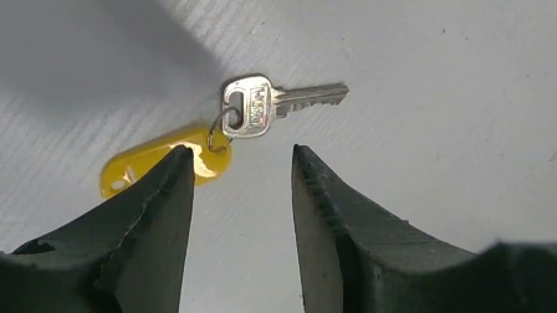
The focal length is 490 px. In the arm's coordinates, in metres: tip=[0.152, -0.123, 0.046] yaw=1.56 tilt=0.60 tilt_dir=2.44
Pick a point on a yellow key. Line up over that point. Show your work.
Yellow key: at (248, 106)
Spot straight below the gripper: (209, 111)
Gap right in the picture ≈ 0.015 m
Gap up in the picture ≈ 0.000 m
Picture right, in the arm's axes = (cos(yaw), sin(yaw)) = (cos(1.56), sin(1.56)) = (0.011, 1.000)
Picture up, in the arm's axes = (-sin(yaw), cos(yaw)) = (-1.000, 0.011)
Move = gap right × picture right + gap up × picture up = 0.015 × (0.011, 1.000) + 0.000 × (-1.000, 0.011) = (0.000, 0.015) m
New position = tip + move = (0.152, -0.123) + (0.000, 0.015) = (0.152, -0.108) m
Distance to move = √(0.000² + 0.015²) = 0.015 m
Already lined up (within 0.02 m)? 0.015 < 0.02, so yes
